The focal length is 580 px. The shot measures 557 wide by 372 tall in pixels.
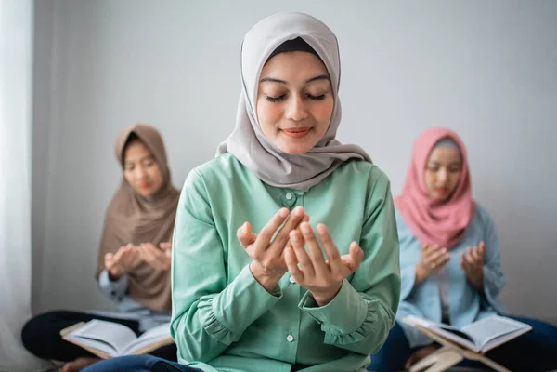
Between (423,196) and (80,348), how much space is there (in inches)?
59.2

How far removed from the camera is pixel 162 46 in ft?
9.06

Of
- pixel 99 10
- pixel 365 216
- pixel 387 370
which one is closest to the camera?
pixel 365 216

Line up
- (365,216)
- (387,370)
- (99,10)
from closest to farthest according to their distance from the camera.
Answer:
(365,216)
(387,370)
(99,10)

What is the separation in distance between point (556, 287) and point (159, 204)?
195 cm

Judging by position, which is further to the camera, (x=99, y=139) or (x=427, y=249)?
(x=99, y=139)

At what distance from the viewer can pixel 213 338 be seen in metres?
0.89

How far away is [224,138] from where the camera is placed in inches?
108

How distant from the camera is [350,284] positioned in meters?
0.92

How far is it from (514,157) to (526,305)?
0.73 metres

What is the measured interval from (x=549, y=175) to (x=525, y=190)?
13 centimetres

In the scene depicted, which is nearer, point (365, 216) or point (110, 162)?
point (365, 216)

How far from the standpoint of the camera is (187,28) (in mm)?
2760

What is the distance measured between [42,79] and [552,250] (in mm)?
2550

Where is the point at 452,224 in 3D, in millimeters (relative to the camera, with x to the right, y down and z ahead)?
(726, 161, 2398)

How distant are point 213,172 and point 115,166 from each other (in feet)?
6.19

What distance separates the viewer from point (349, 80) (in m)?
2.77

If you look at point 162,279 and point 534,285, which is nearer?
point 162,279

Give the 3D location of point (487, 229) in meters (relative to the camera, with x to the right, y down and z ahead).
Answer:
(0.90, 0.19, 2.47)

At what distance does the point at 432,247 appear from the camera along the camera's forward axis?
2.21 metres

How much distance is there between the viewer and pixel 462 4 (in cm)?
276

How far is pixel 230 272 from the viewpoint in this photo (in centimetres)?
96

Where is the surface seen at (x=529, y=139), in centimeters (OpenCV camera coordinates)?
(121, -23, 278)
